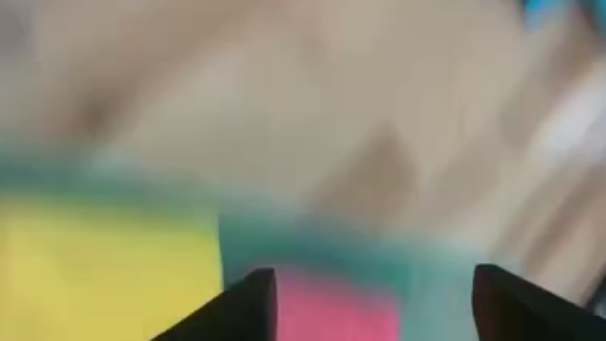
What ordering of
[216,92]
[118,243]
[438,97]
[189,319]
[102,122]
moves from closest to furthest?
[189,319], [118,243], [102,122], [216,92], [438,97]

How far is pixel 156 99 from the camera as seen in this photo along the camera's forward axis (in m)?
0.23

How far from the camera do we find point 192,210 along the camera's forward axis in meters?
0.24

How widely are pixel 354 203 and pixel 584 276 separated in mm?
233

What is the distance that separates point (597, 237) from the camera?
40.0 cm

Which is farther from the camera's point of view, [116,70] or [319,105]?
[319,105]

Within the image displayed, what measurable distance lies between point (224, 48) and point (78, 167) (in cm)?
8.5

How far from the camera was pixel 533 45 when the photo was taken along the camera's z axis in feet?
1.15

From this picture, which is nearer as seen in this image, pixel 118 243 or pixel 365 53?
pixel 118 243

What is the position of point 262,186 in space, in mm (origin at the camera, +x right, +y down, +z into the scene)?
(-20, 8, 260)

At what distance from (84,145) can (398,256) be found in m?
0.18

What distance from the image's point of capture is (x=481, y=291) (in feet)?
0.32

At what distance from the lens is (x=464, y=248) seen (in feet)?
1.08

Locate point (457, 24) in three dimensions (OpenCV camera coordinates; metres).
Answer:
(0.096, -0.090, 0.318)

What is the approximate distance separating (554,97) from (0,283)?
353 mm

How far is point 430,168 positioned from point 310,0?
0.400ft

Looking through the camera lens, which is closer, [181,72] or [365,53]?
[181,72]

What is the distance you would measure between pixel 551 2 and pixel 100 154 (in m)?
0.30

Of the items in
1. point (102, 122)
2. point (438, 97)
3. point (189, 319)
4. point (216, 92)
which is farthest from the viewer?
point (438, 97)

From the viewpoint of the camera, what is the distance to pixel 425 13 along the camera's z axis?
30.5 cm

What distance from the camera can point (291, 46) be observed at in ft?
0.87

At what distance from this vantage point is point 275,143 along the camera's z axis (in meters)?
0.26

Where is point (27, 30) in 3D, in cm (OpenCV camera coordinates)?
(-10.9, -5.5, 21.0)
